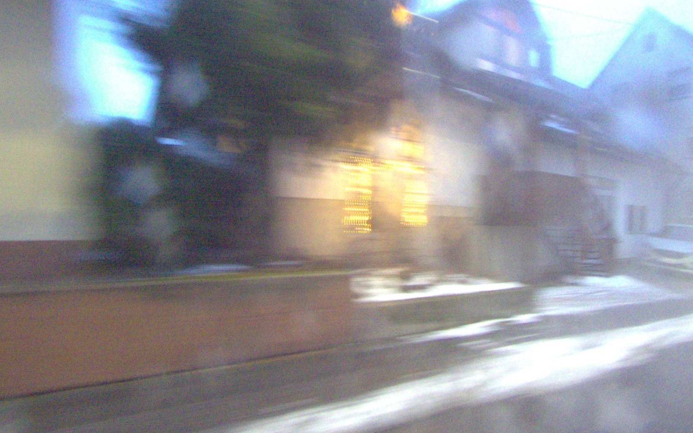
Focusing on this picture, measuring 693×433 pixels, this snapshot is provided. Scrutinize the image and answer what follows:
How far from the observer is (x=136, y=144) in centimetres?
499

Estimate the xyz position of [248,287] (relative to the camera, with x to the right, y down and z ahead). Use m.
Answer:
(-1.01, 0.71, 4.27)

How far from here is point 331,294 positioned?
15.7 ft

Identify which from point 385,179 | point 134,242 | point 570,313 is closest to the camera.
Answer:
point 134,242

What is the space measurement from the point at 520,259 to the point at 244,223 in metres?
8.08

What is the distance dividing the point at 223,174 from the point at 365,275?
3923 mm

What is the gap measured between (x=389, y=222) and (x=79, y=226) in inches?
205

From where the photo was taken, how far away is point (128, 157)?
4.85m

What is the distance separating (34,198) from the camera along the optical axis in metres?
4.11

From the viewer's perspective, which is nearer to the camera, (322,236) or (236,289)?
(236,289)

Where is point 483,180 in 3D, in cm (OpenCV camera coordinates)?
(321, -80, 963)

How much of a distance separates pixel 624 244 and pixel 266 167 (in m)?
15.6

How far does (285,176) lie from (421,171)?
3.32 meters

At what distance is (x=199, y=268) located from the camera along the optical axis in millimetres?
4330

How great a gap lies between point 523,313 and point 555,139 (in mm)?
7596

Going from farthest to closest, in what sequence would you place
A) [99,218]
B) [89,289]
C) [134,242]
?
[134,242]
[99,218]
[89,289]

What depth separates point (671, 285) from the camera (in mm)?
10477

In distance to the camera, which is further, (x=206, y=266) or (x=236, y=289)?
(x=206, y=266)

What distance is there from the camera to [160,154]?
5126 mm

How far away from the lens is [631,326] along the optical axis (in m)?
5.88

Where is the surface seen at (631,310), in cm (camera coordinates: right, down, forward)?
(465, 147, 661)

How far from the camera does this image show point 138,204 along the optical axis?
4609mm
